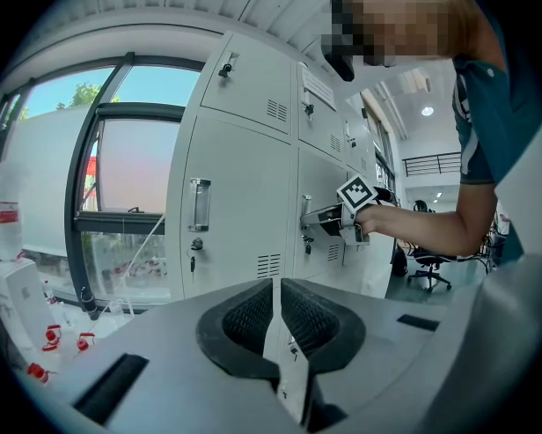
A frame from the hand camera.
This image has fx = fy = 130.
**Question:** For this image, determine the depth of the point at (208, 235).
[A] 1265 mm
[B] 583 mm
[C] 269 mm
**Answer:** [C] 269 mm

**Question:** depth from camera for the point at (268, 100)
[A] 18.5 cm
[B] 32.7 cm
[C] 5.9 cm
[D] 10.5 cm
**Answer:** [B] 32.7 cm

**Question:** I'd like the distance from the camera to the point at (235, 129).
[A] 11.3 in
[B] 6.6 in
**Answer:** [A] 11.3 in

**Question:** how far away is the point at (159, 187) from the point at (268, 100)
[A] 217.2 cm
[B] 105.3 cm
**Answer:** [B] 105.3 cm

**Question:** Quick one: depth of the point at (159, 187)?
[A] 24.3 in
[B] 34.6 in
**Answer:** [B] 34.6 in

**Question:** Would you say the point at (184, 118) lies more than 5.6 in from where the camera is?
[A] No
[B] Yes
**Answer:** [B] Yes

